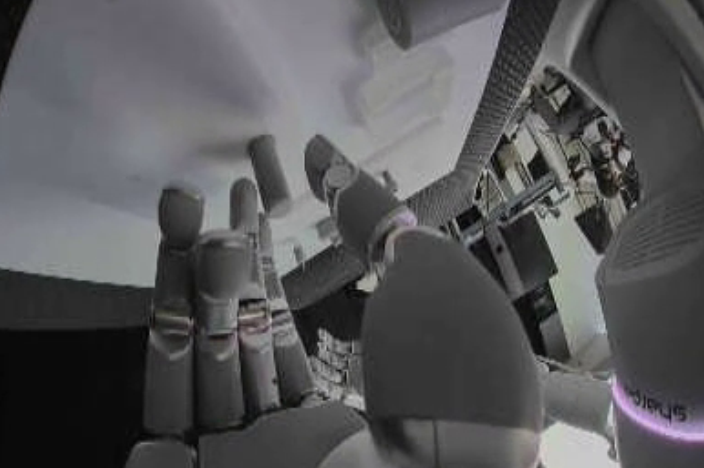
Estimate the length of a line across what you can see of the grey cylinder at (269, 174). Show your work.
True size ~ 4.0 cm
Opposite edges: (260, 137), (280, 215)
Size in the image = sqrt((280 - 260)**2 + (215 - 137)**2) = 81 px
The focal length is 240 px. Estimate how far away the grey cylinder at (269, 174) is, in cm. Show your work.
Depth = focal length * true size / size in the image = 240 * 4.0 / 81 = 11.9 cm
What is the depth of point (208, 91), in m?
0.103
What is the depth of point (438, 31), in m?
0.083
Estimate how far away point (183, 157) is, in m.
0.127
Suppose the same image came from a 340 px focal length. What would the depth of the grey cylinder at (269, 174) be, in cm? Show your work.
Depth = focal length * true size / size in the image = 340 * 4.0 / 81 = 16.8 cm
